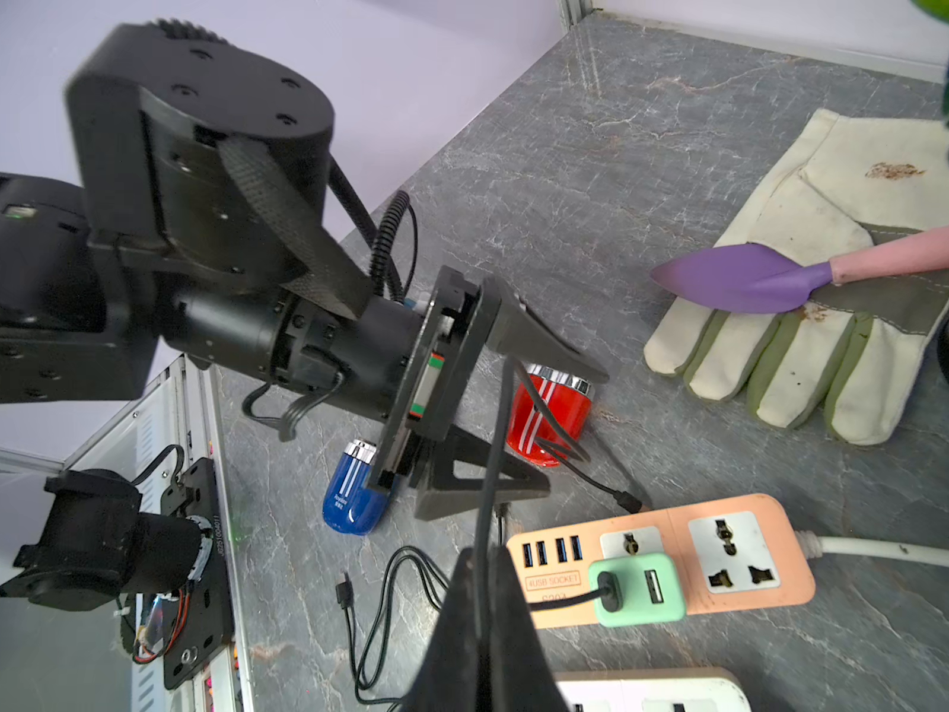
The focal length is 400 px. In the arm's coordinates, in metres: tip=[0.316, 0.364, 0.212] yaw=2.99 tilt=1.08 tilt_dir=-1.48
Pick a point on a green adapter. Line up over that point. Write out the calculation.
Green adapter: pixel (650, 599)
Spot straight below the gripper: (609, 601)
Offset right in the picture: about 0.029 m
Offset up in the picture: about -0.001 m
Picture right, in the arm's axes = (cos(yaw), sin(yaw)) = (cos(2.99), sin(2.99)) = (-0.989, 0.151)
Picture up, in the arm's axes = (-sin(yaw), cos(yaw)) = (-0.151, -0.989)
Move = offset right * picture right + offset up * picture up = 0.029 * (-0.989, 0.151) + (-0.001) * (-0.151, -0.989) = (-0.029, 0.005) m
Goal = tip + move = (0.316, 0.364) + (-0.029, 0.005) = (0.287, 0.369) m
Distance to move = sqrt((-0.029)^2 + 0.005^2) = 0.029 m
Lined up before moving (within 0.02 m)? 0.029 >= 0.02, so no
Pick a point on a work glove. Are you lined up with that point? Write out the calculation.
Work glove: pixel (864, 184)
Spot straight below the gripper: (609, 601)
Offset right in the picture: about 0.224 m
Offset up in the picture: about 0.247 m
Picture right, in the arm's axes = (cos(yaw), sin(yaw)) = (cos(2.99), sin(2.99)) = (-0.989, 0.151)
Picture up, in the arm's axes = (-sin(yaw), cos(yaw)) = (-0.151, -0.989)
Move = offset right * picture right + offset up * picture up = 0.224 * (-0.989, 0.151) + 0.247 * (-0.151, -0.989) = (-0.259, -0.210) m
Goal = tip + move = (0.316, 0.364) + (-0.259, -0.210) = (0.057, 0.154) m
Distance to move = sqrt((-0.259)^2 + (-0.210)^2) = 0.333 m
Lined up (within 0.02 m)? 0.333 >= 0.02, so no
